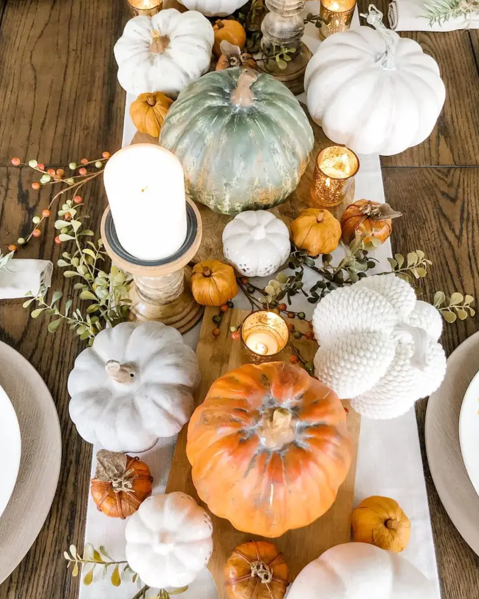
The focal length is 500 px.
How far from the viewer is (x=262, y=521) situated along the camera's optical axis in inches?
23.3

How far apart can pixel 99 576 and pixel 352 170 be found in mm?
737

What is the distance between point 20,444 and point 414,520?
0.59 metres

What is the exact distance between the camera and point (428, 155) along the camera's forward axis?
1.09 m

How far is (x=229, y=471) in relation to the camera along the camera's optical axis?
580 mm

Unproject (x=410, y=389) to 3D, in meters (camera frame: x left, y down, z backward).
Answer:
(-0.23, 0.12, -0.66)

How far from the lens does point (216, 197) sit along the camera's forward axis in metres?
0.83

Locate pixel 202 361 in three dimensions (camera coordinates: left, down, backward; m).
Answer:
(0.06, 0.10, -0.78)

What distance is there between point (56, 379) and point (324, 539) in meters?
0.49

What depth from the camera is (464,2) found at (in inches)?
46.7

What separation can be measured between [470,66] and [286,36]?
50cm

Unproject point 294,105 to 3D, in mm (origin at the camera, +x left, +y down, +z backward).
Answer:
(-90, -319, -822)

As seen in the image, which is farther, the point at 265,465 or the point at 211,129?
the point at 211,129

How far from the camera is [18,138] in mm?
1091

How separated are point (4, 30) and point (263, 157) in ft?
2.91

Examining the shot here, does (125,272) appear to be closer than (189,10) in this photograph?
Yes

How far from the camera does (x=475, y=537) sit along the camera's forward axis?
72 centimetres

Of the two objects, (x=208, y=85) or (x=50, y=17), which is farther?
(x=50, y=17)

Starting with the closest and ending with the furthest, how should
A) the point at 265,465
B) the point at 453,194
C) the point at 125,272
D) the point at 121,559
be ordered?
the point at 265,465
the point at 121,559
the point at 125,272
the point at 453,194

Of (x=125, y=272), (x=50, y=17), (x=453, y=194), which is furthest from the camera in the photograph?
(x=50, y=17)

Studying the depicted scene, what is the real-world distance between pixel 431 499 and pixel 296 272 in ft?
1.33

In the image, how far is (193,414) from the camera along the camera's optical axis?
63 centimetres

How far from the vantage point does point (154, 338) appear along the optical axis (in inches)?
27.6
